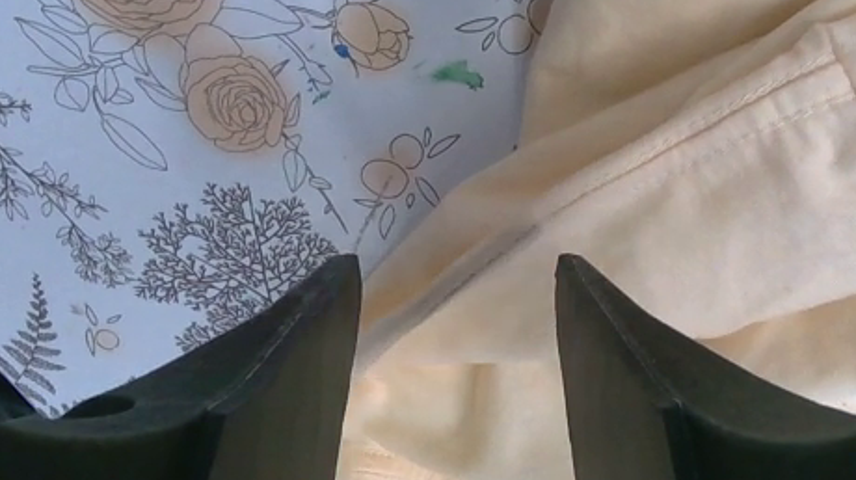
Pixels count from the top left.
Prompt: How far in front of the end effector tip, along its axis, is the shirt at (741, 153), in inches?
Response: About 0.5 inches.

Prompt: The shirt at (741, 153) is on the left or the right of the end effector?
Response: Right, no doubt.

